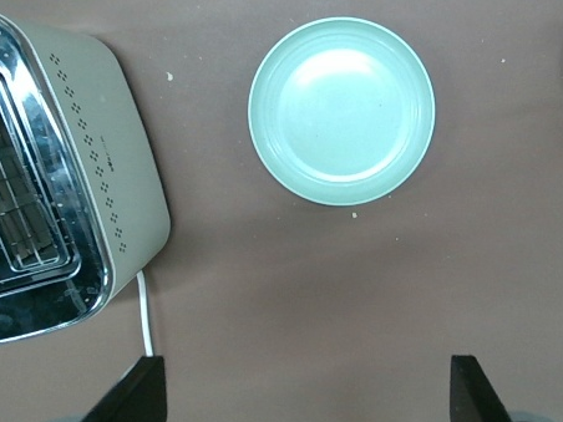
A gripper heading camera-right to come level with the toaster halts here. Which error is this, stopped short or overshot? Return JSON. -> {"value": "overshot"}
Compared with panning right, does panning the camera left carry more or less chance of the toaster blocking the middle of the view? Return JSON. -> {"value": "more"}
